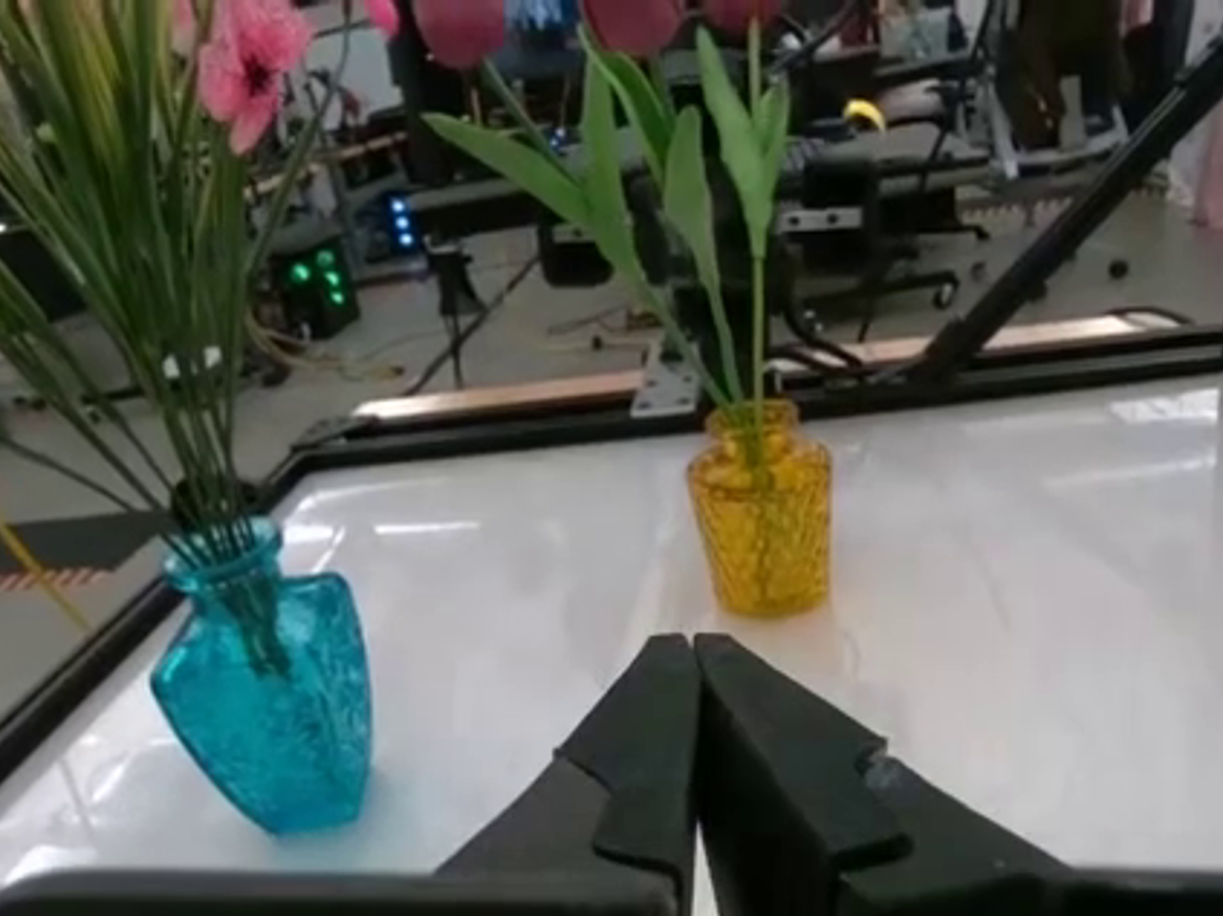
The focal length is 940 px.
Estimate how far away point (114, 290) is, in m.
0.29
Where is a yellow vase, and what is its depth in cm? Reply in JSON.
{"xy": [758, 475], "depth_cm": 46.6}
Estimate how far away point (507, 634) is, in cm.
52.1
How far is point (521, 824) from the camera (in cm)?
6.4
